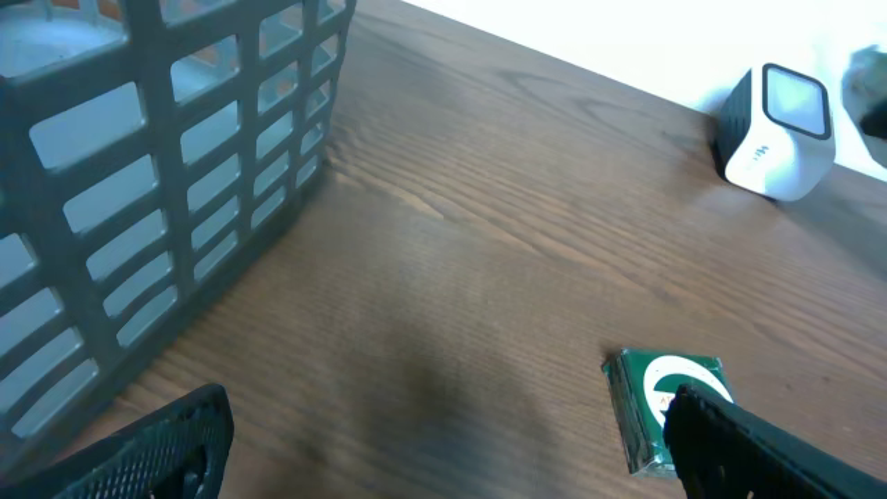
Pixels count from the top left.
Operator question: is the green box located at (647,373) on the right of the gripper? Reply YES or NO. YES
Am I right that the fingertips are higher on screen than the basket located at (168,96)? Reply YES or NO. NO
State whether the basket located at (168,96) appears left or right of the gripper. Left
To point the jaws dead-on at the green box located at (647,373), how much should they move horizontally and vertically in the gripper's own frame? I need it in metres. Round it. Right by 0.11 m, down by 0.10 m
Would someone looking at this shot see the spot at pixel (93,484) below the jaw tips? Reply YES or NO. YES
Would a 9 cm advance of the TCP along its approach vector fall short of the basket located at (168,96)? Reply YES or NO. NO
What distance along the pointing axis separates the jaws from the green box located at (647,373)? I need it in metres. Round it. About 0.12 m
